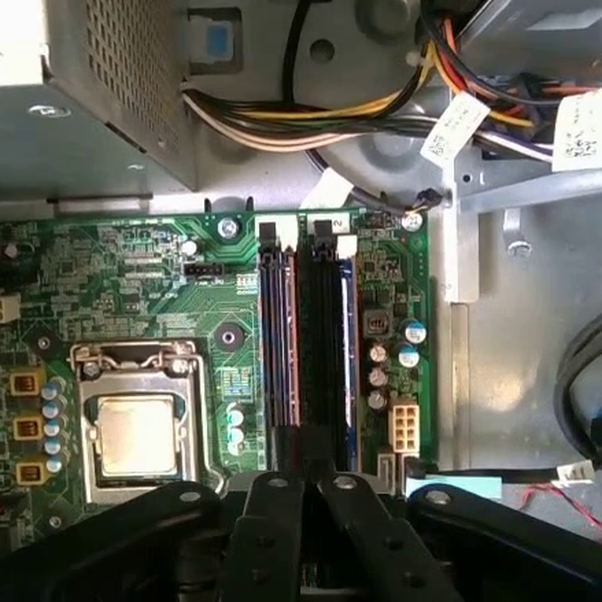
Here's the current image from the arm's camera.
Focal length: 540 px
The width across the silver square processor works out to 30 mm.
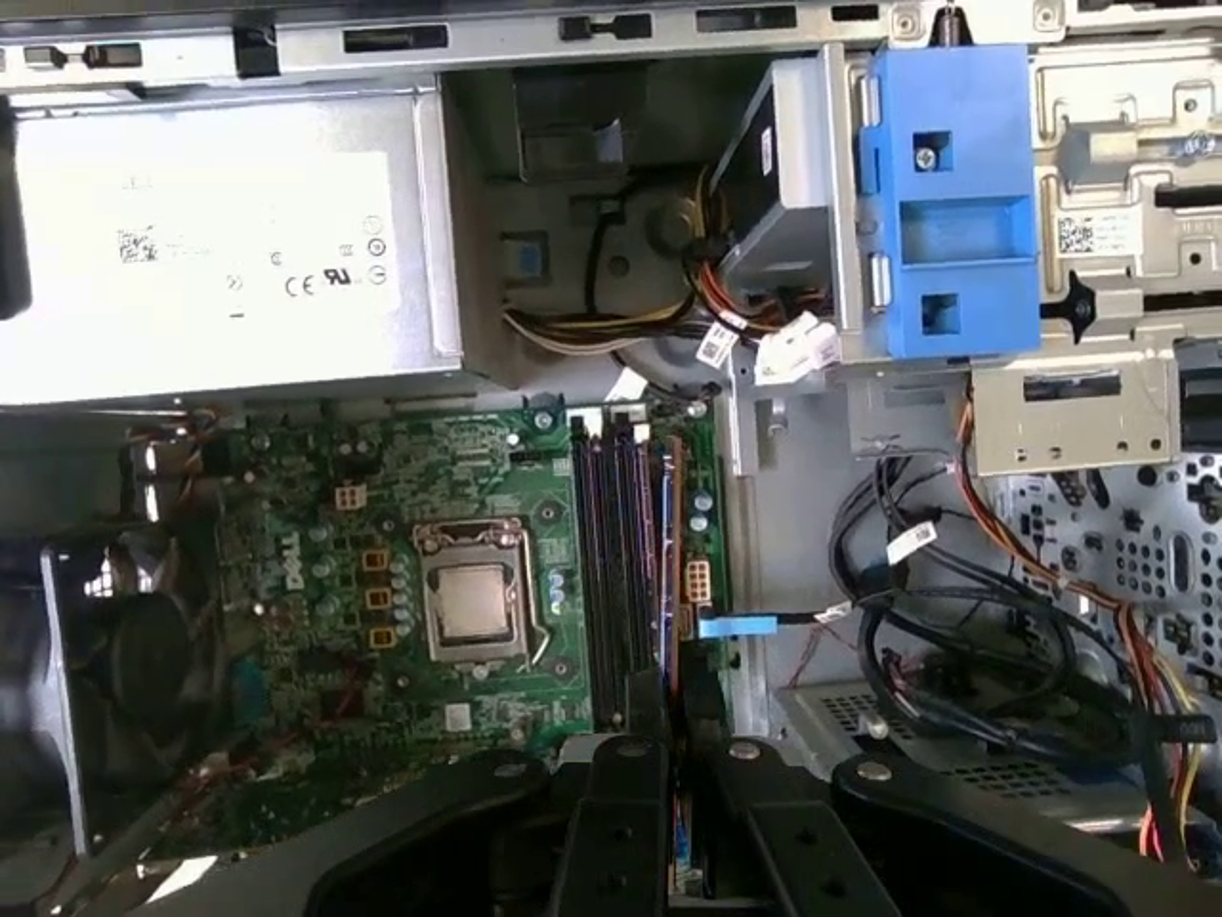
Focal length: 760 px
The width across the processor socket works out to 50 mm.
